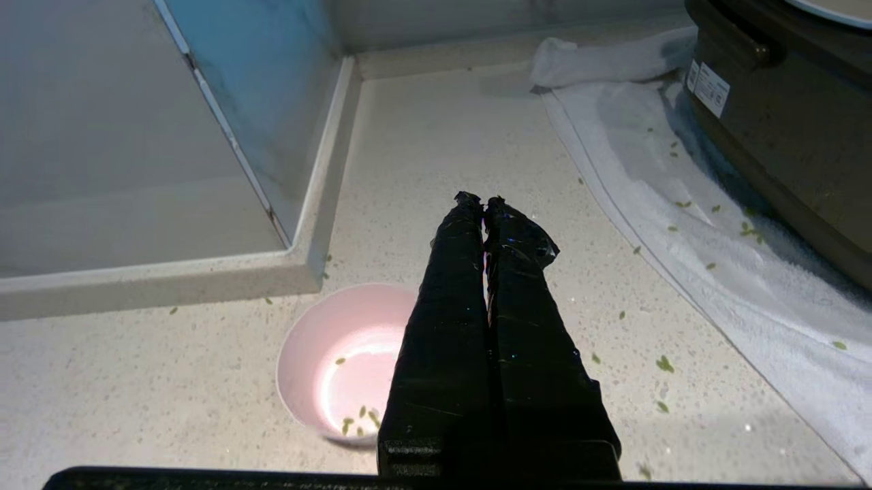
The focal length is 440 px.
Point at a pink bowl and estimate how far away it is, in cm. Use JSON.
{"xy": [334, 358], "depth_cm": 35.2}
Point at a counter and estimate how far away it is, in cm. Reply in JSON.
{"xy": [663, 363], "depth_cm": 31.9}
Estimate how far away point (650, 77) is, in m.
0.560
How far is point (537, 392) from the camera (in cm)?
7.5
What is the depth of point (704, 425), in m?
0.288
